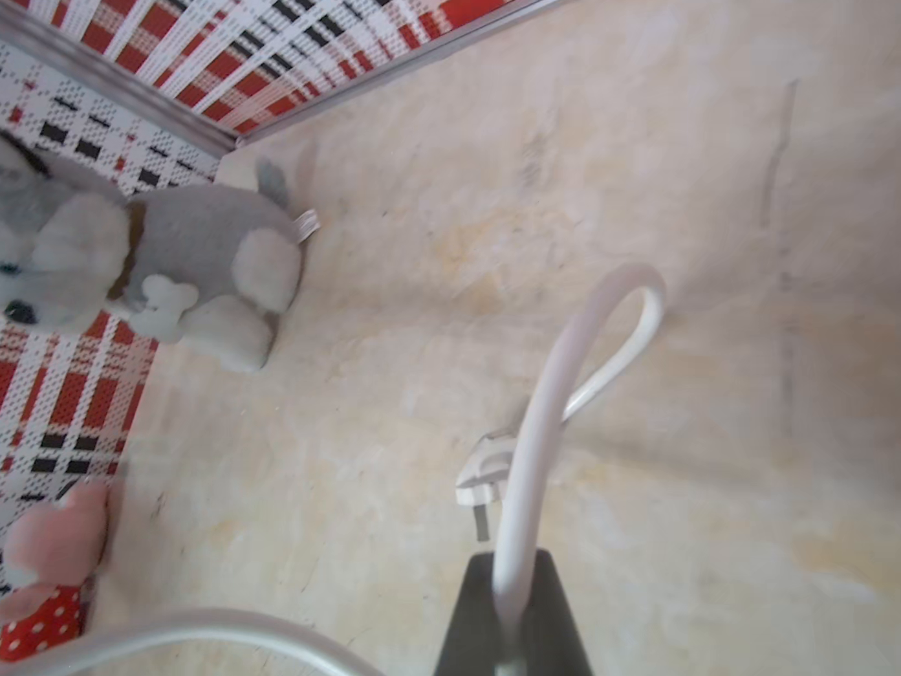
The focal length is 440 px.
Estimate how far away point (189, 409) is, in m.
0.503
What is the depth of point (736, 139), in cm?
20.4
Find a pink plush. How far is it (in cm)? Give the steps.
Location: (55, 539)
Endpoints: (25, 513), (68, 586)
Apparent span = sqrt((68 - 25)**2 + (586 - 513)**2) = 85 px
Real span ~ 9.3 cm
Distance from the camera = focal length * real span / apparent span = 440 * 9.3 / 85 = 48.1 cm
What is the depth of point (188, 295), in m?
0.348
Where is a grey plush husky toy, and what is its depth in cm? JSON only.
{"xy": [185, 259], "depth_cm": 35.0}
